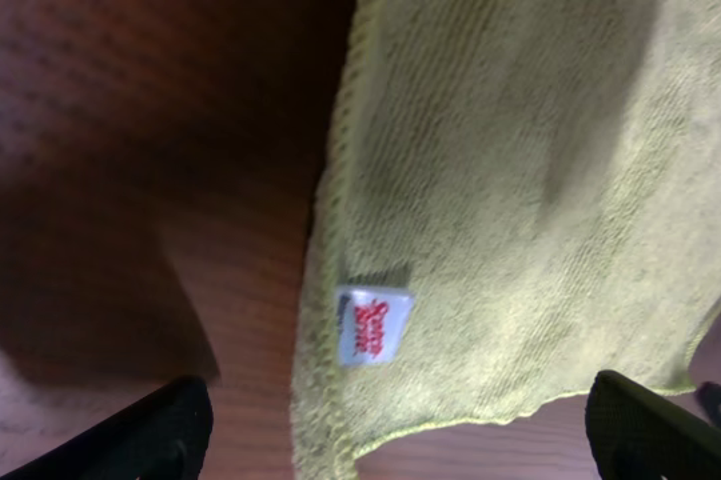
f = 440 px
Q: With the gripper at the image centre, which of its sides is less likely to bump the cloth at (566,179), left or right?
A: Left.
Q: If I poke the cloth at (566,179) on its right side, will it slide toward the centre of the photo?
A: Yes.
